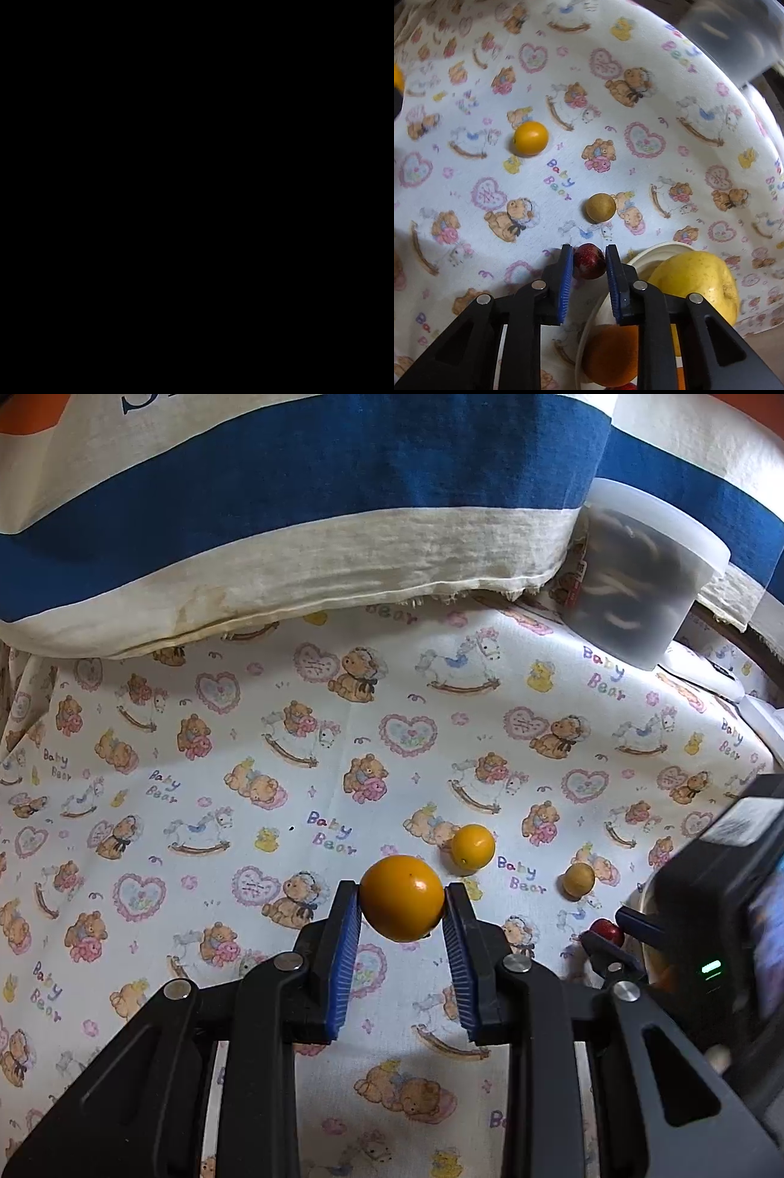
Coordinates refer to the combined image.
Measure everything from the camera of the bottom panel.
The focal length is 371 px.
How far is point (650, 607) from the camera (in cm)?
16.2
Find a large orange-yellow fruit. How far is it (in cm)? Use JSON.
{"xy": [402, 897], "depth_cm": 10.8}
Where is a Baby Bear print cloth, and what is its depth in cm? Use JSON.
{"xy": [218, 755], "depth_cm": 24.7}
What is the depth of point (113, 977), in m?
0.14
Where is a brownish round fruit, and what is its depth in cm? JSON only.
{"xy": [578, 879], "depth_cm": 22.8}
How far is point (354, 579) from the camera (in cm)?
14.0
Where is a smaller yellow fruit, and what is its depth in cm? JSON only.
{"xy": [472, 847], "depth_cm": 22.5}
